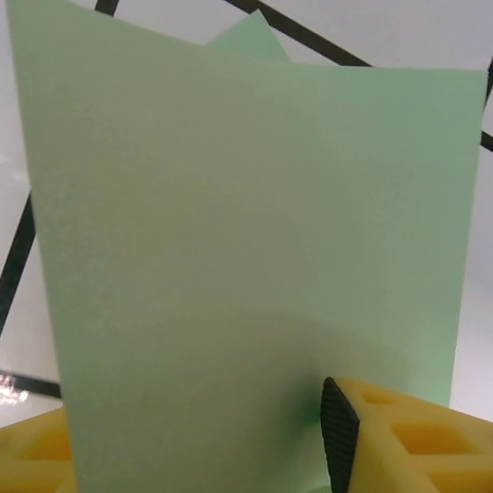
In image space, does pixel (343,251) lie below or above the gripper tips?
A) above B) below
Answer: A) above
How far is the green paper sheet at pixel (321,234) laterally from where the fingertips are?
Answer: right: 1.9 centimeters
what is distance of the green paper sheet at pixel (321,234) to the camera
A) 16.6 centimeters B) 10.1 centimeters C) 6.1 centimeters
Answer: B) 10.1 centimeters
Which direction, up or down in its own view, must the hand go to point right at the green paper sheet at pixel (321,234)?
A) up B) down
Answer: A) up
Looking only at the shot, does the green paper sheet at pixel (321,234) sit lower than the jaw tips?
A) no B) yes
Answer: A) no
